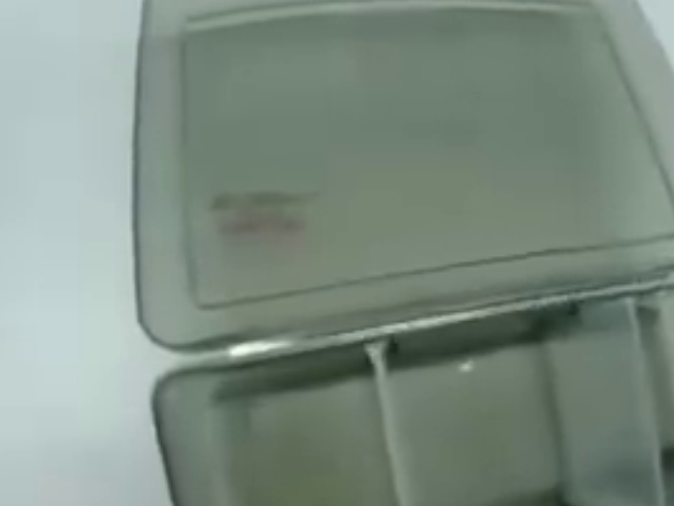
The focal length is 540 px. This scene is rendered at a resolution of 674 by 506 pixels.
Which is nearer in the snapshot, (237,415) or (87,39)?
(237,415)

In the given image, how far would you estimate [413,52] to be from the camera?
0.167 metres

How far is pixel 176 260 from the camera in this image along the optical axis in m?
0.131

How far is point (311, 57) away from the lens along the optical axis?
162 millimetres

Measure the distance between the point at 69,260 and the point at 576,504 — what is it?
0.181 metres

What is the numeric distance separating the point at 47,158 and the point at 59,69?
0.037 metres

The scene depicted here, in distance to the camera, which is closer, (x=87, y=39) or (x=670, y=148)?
(x=670, y=148)

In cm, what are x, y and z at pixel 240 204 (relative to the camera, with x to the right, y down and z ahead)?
(-2.5, -1.3, 14.1)

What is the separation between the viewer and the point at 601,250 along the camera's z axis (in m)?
0.148

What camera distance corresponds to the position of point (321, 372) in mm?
154

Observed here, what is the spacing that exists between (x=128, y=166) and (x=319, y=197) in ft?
0.226

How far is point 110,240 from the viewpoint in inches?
6.37

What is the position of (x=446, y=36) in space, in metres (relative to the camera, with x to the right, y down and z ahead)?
(0.034, -0.074, 0.170)

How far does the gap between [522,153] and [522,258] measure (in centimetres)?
3.5

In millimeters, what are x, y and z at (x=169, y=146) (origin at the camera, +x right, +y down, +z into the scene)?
(-46, -30, 142)

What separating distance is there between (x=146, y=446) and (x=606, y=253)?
149 millimetres

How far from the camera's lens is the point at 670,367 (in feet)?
0.522

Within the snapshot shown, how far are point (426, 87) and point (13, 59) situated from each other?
0.520 feet

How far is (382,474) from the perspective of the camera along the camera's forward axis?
0.148 m

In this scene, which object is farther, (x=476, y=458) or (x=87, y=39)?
(x=87, y=39)

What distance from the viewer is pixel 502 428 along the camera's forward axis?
0.153 metres
